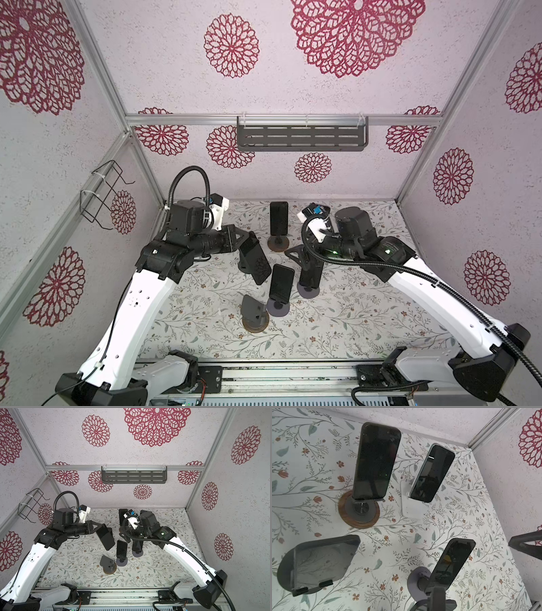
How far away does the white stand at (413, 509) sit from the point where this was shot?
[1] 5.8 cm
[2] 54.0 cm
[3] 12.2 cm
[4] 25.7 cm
2
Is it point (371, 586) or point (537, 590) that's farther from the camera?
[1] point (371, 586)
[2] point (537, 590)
2
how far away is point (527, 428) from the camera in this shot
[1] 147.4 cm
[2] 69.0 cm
2
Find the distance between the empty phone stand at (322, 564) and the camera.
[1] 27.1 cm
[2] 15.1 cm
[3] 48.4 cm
1
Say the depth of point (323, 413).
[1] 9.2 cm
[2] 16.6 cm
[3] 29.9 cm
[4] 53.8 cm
4
